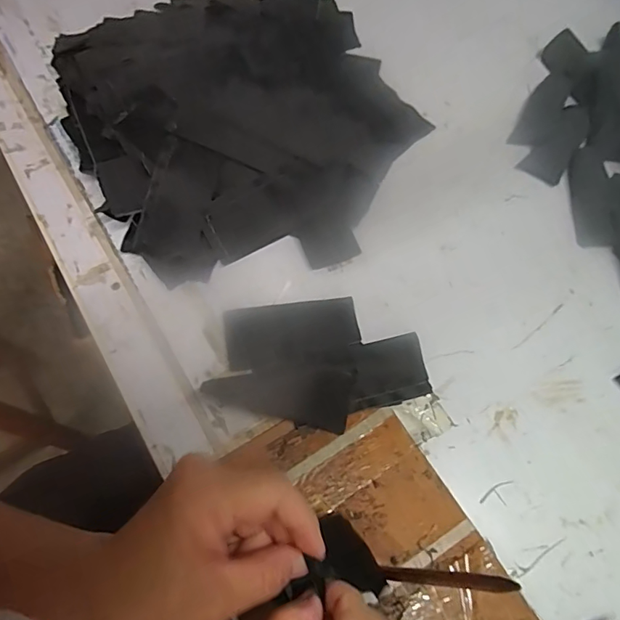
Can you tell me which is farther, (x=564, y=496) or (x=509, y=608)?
(x=564, y=496)

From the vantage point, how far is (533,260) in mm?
478

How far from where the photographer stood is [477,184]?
510mm

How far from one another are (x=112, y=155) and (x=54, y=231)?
3.66 inches

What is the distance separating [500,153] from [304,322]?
0.295 metres

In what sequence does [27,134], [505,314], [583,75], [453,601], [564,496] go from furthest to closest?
[583,75] > [27,134] > [505,314] > [564,496] > [453,601]

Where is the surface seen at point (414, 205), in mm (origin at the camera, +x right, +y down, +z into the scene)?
(103, -103, 487)

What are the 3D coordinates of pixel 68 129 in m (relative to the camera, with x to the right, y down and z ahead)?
(-0.251, -0.186, 0.496)

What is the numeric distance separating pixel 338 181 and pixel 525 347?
22.8 centimetres

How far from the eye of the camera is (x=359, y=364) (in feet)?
1.287

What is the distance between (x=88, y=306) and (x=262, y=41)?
32.1 centimetres

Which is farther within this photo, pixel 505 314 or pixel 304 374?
pixel 505 314

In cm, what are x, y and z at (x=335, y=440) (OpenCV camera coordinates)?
(1.9, 10.2, 37.3)

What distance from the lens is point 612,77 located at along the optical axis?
0.543m

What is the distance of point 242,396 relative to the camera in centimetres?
38.9

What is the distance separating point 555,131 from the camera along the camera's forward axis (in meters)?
0.535

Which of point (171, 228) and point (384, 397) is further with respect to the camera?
point (171, 228)

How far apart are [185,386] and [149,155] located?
209 millimetres

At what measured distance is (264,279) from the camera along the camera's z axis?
0.439 meters

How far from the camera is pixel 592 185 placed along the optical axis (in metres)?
0.509

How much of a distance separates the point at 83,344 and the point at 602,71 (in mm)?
1201

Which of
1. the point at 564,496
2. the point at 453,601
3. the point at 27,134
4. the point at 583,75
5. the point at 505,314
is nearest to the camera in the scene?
the point at 453,601

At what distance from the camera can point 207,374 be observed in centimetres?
40.0
